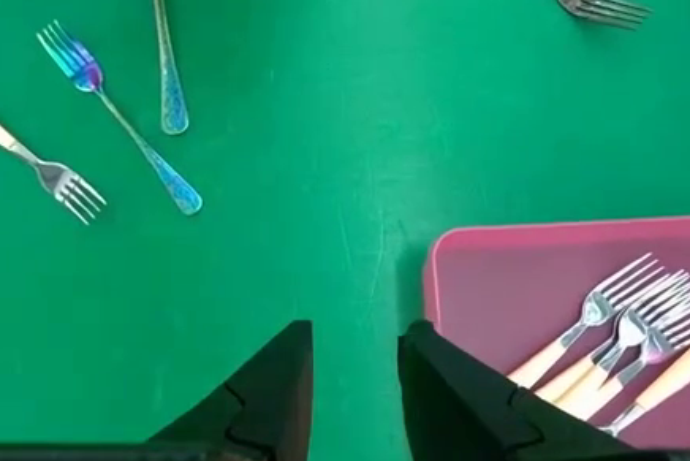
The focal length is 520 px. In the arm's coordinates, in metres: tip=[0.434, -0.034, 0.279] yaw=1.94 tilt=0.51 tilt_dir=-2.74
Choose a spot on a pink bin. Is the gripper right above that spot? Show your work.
Pink bin: pixel (475, 292)
Spot straight below the gripper: (331, 337)
Error right in the picture ≈ 0.107 m
Error up in the picture ≈ 0.034 m
Picture right, in the arm's axes = (cos(yaw), sin(yaw)) = (cos(1.94), sin(1.94)) = (-0.361, 0.933)
Picture up, in the arm's axes = (-sin(yaw), cos(yaw)) = (-0.933, -0.361)
Move = error right × picture right + error up × picture up = 0.107 × (-0.361, 0.933) + 0.034 × (-0.933, -0.361) = (-0.070, 0.088) m
New position = tip + move = (0.434, -0.034) + (-0.070, 0.088) = (0.364, 0.054) m
Distance to move = √((-0.070)² + 0.088²) = 0.112 m
Lined up (within 0.02 m)? 0.112 ≥ 0.02, so no
